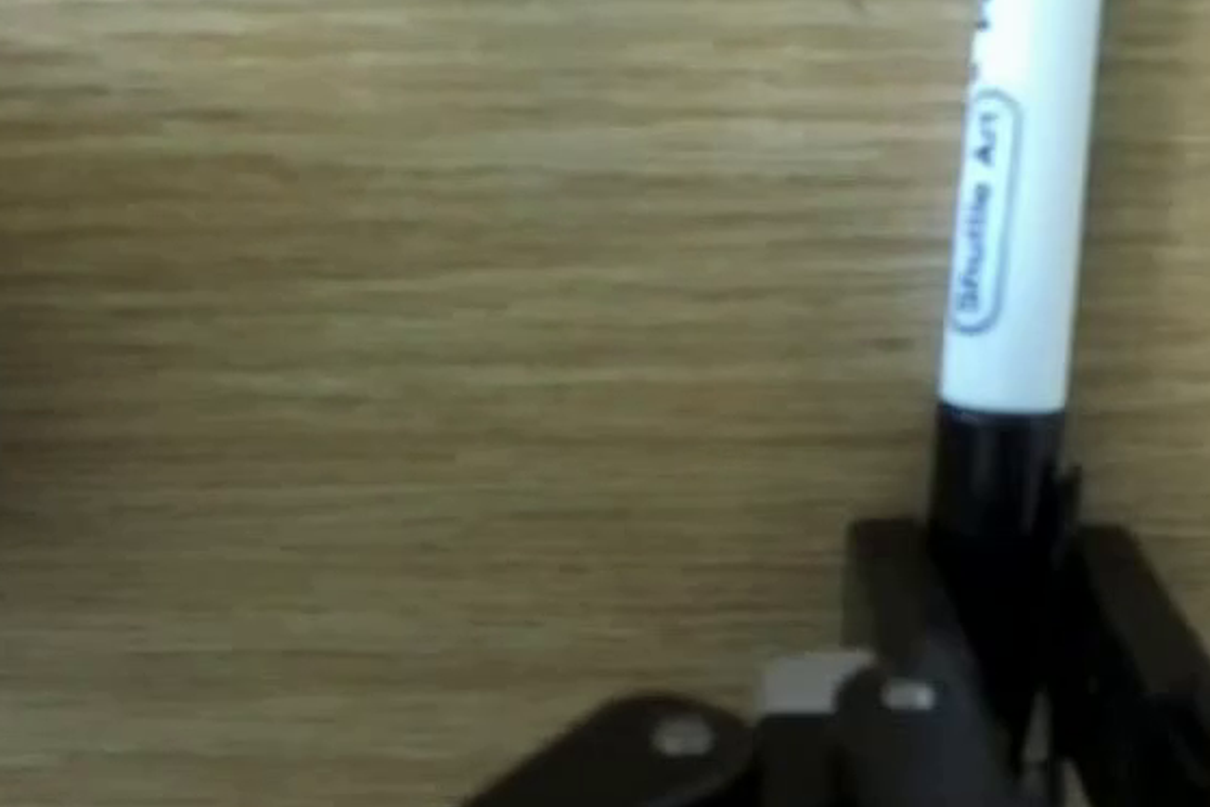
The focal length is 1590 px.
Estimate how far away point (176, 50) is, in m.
0.153
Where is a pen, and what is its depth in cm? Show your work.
Location: (1002, 493)
Opposite edges: (967, 99), (1090, 109)
Span in the image = √((1090 - 967)² + (109 - 99)²) = 123 px
Actual span ≈ 1.1 cm
Distance from the camera = focal length · actual span / span in the image = 1590 · 1.1 / 123 = 14.2 cm
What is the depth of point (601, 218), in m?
0.158
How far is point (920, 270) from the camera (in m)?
0.160
